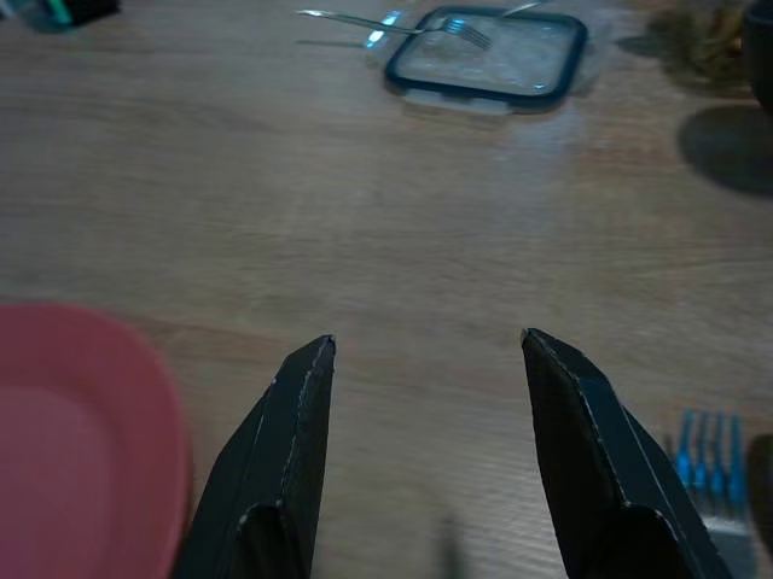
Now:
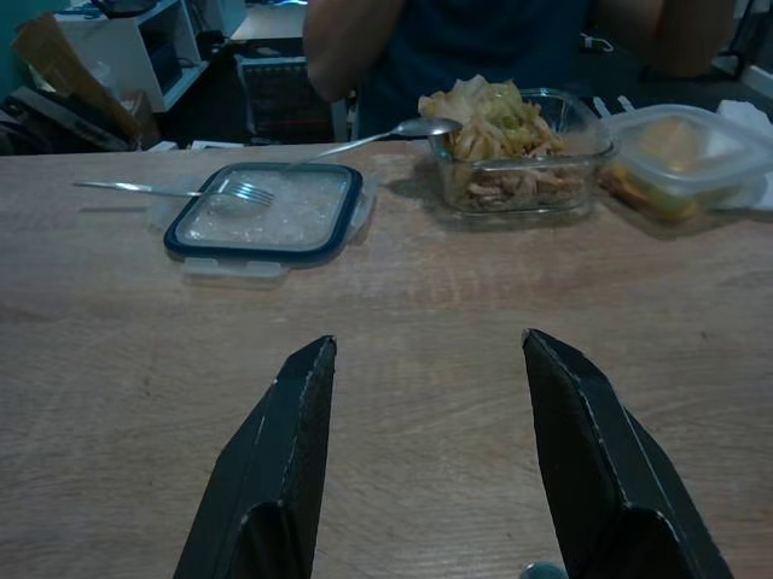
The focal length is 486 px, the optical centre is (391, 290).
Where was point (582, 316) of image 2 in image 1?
out of view
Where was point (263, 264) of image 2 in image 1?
[485, 105]
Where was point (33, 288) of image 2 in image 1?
[267, 105]
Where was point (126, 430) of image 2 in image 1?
[365, 230]
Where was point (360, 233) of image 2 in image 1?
[587, 85]
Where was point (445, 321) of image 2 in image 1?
[683, 181]
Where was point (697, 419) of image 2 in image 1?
out of view
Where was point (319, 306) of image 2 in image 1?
[544, 151]
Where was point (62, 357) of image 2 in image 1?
[301, 164]
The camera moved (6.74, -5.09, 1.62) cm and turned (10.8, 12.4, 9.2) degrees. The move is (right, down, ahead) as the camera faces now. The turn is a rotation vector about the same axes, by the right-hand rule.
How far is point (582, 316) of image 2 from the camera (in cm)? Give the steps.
Same point in image 1: out of view, so can't triangulate
Estimated depth ≈ 31.9 cm
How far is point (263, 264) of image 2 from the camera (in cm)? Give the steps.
Same point in image 1: (485, 105)
Lens distortion: small
Without the rotation = (485, 105) rotated by (-10.8, -12.4, -9.2) degrees = (355, 202)
Parallax in x = 355 - 263 = 92 px
Pixels from centre = 355 - 391 = -36 px
Depth = (focal length × move right - pixels from centre × move ahead) / parallax = (486 × 6.74 - (-36) × 1.62) / 92 = (3275.64 - (-58.32)) / 92 = 3333.96 / 92 = 36.2 cm
